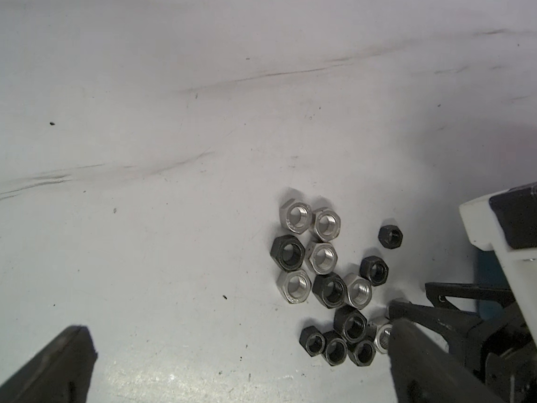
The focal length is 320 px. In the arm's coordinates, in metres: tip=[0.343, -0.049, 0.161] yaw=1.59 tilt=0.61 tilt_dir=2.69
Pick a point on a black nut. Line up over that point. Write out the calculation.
Black nut: pixel (288, 251)
Where the gripper would land: (168, 244)
Error right in the image ≈ 0.096 m
Error up in the image ≈ -0.010 m
Image right, in the arm's axes = (cos(yaw), sin(yaw)) = (cos(1.59), sin(1.59)) = (-0.019, 1.000)
Image up, in the arm's axes = (-sin(yaw), cos(yaw)) = (-1.000, -0.019)
Move = error right * image right + error up * image up = 0.096 * (-0.019, 1.000) + (-0.010) * (-1.000, -0.019) = (0.008, 0.096) m
Goal = tip + move = (0.343, -0.049) + (0.008, 0.096) = (0.351, 0.047) m
Length of the move = sqrt(0.008^2 + 0.096^2) = 0.096 m
Lined up already (within 0.02 m)? 0.096 >= 0.02, so no
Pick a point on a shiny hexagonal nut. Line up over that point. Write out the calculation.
Shiny hexagonal nut: pixel (295, 213)
Where the gripper would land: (168, 244)
Error right in the image ≈ 0.102 m
Error up in the image ≈ 0.018 m
Image right, in the arm's axes = (cos(yaw), sin(yaw)) = (cos(1.59), sin(1.59)) = (-0.019, 1.000)
Image up, in the arm's axes = (-sin(yaw), cos(yaw)) = (-1.000, -0.019)
Move = error right * image right + error up * image up = 0.102 * (-0.019, 1.000) + 0.018 * (-1.000, -0.019) = (-0.020, 0.102) m
Goal = tip + move = (0.343, -0.049) + (-0.020, 0.102) = (0.323, 0.053) m
Length of the move = sqrt((-0.020)^2 + 0.102^2) = 0.104 m
Lined up already (within 0.02 m)? 0.104 >= 0.02, so no
